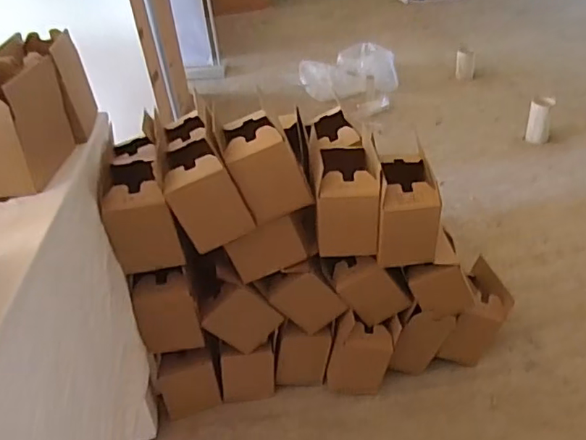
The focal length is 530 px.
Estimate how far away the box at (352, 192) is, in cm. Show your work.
Opposite edges: (348, 147), (348, 257)
True size ~ 25.6 cm
Size in the image = 257 - 147 = 110 px
Distance from the camera = focal length * true size / size in the image = 530 * 25.6 / 110 = 123.3 cm
